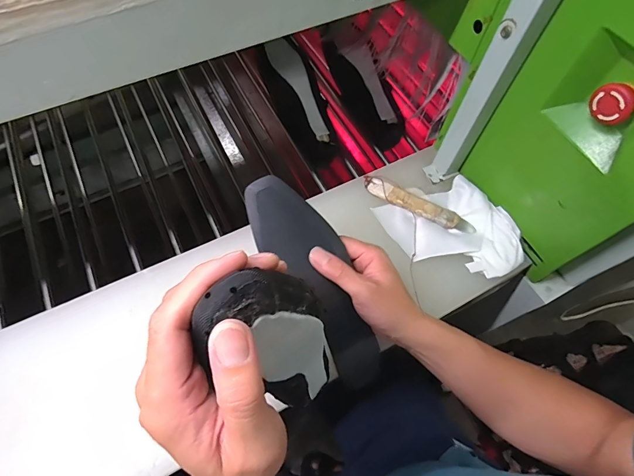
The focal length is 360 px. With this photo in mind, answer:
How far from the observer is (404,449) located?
50.8cm

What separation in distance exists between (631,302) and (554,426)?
1.258m

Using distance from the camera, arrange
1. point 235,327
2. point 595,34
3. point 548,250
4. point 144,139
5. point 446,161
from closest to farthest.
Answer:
point 235,327 < point 595,34 < point 548,250 < point 446,161 < point 144,139

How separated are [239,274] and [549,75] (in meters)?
0.397

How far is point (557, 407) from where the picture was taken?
36.2 cm

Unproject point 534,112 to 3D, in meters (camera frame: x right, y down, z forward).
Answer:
(0.248, -0.144, 0.417)

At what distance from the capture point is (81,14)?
256mm

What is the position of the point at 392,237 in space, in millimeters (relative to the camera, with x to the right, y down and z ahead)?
(109, -1, 525)

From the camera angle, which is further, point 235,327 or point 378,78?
point 378,78

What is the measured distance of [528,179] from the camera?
0.473 meters

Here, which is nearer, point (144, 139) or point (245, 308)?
point (245, 308)

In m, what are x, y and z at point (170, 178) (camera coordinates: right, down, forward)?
(-0.340, -0.138, 0.845)

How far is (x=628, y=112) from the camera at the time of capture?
1.104 feet

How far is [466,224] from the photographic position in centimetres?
52.3

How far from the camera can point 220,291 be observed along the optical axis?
182mm

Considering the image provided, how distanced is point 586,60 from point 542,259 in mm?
251

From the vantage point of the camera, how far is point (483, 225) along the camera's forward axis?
517mm

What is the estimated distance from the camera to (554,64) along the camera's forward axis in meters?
0.377

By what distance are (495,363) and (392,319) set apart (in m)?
0.118

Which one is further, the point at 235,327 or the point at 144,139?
the point at 144,139

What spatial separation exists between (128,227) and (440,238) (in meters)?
0.631

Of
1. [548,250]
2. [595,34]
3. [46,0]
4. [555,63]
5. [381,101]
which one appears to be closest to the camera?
[46,0]

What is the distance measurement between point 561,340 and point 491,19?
596 mm
